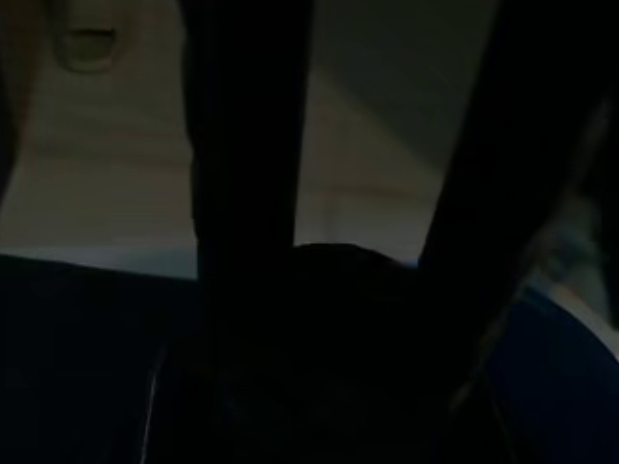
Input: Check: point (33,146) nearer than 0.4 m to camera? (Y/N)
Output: N
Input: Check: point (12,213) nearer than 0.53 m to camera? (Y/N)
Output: N
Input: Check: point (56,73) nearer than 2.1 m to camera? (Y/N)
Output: Y
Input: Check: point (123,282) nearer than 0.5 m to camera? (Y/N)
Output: N
